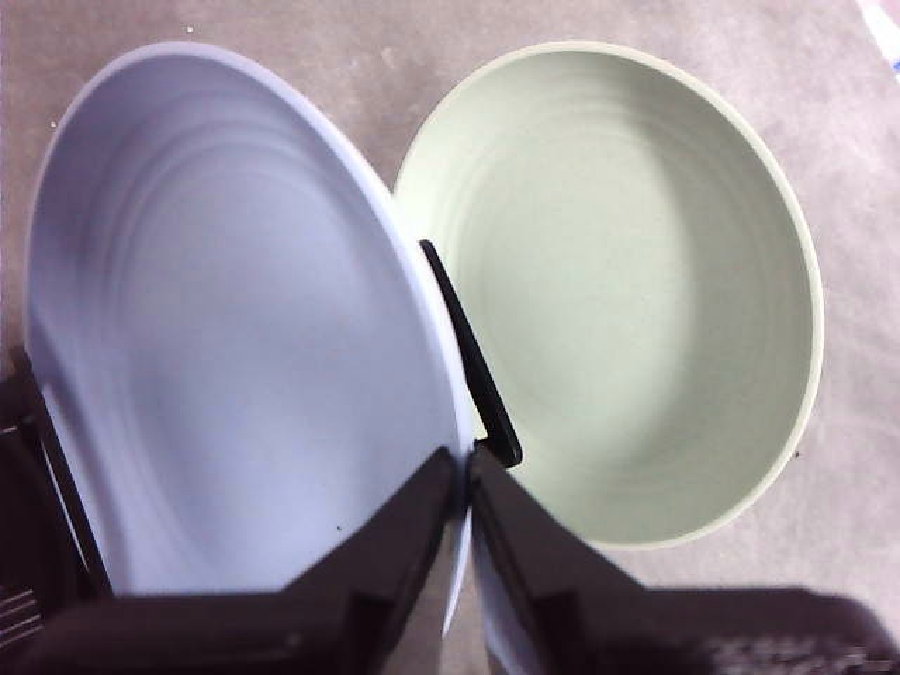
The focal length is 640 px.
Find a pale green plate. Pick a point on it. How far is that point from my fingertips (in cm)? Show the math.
Where the fingertips would meet: pixel (460, 467), depth: about 13.3 cm
Pale green plate: pixel (616, 225), depth: about 24.9 cm
Ahead = object depth - fingertip depth = 24.9 - 13.3 = 11.6 cm
Right of the fingertips: about 6.1 cm
Down from the fingertips: about -7.1 cm
Distance = sqrt(ahead^2 + right^2 + down^2) = sqrt(11.6^2 + 6.1^2 + (-7.1)^2) = 14.9 cm
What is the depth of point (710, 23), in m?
0.53
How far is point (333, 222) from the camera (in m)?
0.15
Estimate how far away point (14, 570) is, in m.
0.24
